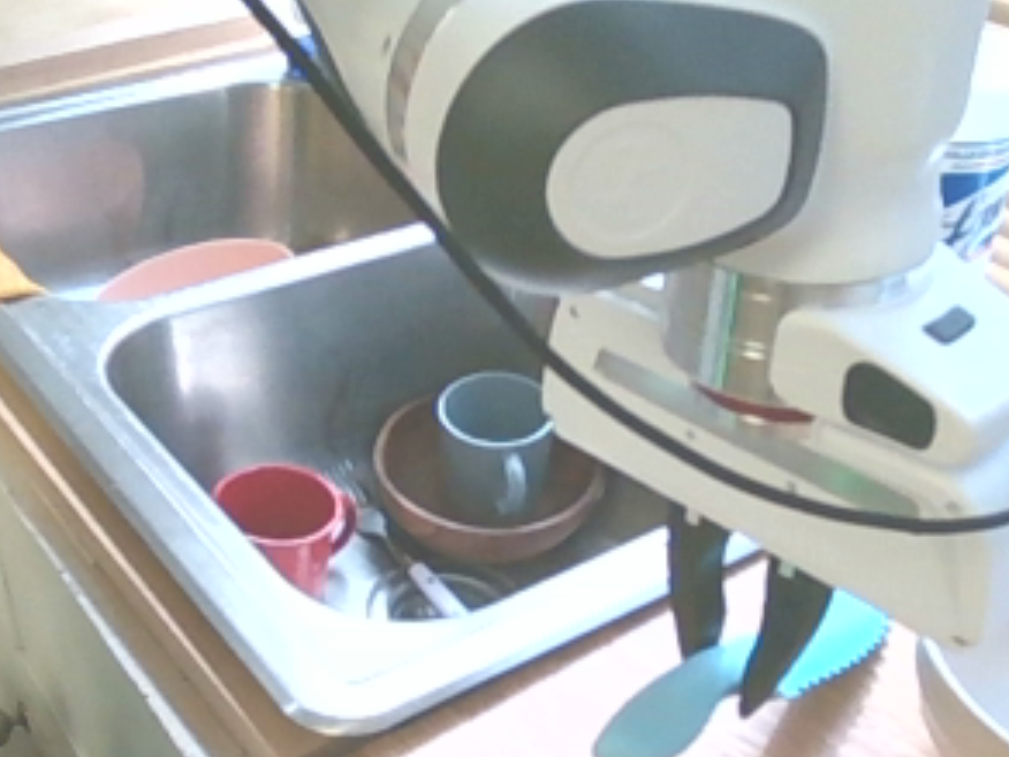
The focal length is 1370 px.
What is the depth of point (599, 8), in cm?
34.8
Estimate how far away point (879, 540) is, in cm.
46.2
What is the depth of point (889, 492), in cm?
45.4
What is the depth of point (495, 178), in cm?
36.3
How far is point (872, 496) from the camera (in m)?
0.460
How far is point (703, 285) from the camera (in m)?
0.439
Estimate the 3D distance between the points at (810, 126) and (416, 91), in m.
0.107
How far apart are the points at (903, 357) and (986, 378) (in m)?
0.025
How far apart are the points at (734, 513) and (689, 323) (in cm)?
9.1
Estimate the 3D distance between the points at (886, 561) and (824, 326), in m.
0.093
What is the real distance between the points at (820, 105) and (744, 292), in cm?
7.2
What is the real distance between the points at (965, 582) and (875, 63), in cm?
16.6
